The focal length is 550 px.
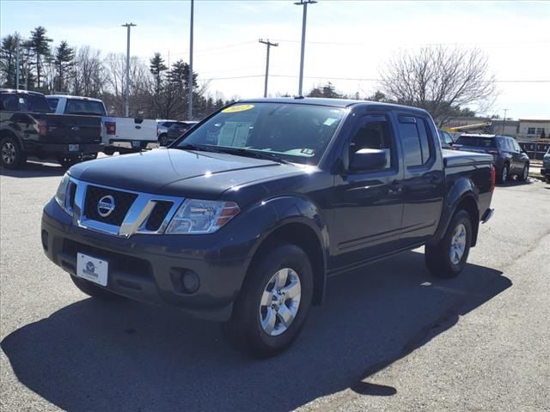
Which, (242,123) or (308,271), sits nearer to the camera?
(308,271)

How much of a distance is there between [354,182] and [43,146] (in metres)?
11.2

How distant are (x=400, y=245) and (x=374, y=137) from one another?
111cm

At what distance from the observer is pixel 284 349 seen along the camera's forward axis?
399 cm

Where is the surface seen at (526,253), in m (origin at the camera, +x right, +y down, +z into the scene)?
(3.69, 0.70, 8.12)

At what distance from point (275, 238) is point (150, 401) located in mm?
1323

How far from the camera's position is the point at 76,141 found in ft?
46.6

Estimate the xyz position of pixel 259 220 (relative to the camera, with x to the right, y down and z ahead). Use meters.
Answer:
(-0.10, 0.09, 3.53)

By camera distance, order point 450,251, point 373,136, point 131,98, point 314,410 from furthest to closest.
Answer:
point 131,98 → point 450,251 → point 373,136 → point 314,410

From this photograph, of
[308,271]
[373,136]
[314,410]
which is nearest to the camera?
[314,410]

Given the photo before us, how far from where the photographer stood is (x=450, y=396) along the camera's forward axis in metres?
3.52

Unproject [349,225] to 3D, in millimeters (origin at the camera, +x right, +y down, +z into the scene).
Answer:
(600, 156, 4465)

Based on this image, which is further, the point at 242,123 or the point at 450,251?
the point at 450,251

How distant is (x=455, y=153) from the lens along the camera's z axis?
660cm

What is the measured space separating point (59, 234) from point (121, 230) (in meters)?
0.68

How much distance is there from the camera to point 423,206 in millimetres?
5512

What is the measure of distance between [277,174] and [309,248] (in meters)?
0.65

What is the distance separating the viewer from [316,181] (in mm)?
4109

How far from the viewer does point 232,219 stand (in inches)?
135

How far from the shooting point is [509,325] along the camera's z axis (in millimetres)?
4910

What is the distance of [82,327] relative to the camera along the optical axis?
422cm

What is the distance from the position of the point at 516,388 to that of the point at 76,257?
3078 mm

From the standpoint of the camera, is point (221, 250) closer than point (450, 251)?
Yes
